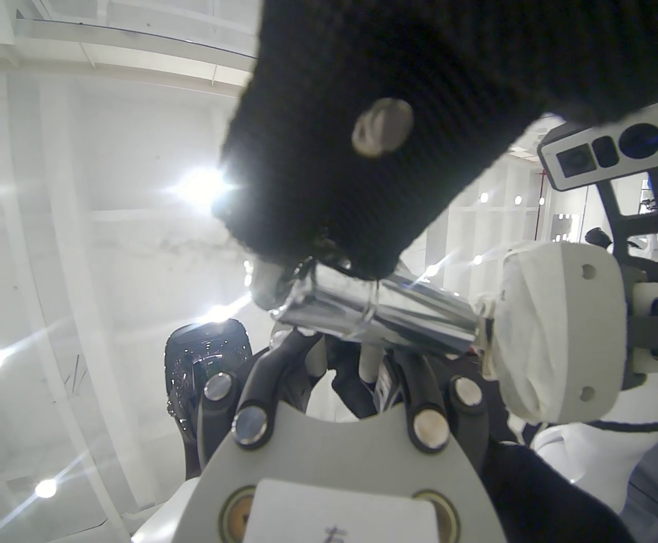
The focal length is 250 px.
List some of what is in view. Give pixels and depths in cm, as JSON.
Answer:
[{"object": "lock", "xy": [391, 315], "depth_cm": 7.0}]

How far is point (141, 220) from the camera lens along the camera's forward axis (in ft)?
10.541

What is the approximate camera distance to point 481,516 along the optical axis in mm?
45

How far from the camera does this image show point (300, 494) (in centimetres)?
4.7

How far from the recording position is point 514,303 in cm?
7.5

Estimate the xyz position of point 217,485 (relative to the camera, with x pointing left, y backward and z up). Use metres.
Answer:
(0.026, -0.049, -0.048)

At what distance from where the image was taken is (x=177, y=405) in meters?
0.392

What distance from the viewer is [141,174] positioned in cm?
317.7

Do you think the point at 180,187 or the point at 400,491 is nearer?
the point at 400,491

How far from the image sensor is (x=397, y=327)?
72mm

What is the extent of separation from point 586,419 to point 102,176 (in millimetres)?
4446

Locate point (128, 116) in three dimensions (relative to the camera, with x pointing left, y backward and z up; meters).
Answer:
(2.760, -3.017, 1.907)

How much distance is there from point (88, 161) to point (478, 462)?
14.792 ft

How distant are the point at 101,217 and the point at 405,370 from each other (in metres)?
4.308

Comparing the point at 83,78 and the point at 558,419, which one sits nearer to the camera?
the point at 558,419

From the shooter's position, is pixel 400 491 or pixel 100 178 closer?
pixel 400 491

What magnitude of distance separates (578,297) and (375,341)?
0.059 m

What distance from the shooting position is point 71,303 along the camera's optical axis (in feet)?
9.498
